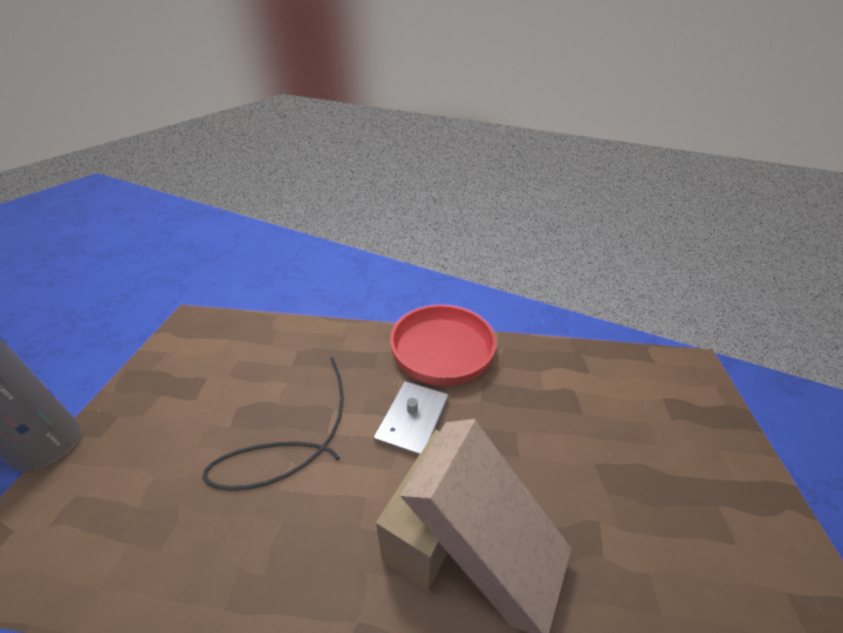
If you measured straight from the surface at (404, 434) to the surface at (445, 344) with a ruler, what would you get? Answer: 13cm
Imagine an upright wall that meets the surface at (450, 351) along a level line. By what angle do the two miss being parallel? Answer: 90°
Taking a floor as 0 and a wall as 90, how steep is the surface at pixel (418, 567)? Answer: 90°
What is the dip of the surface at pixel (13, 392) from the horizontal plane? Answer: 90°
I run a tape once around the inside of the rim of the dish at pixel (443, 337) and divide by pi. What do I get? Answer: 11cm
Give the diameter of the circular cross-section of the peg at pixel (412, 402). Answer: 1cm
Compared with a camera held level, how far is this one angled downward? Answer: 40°
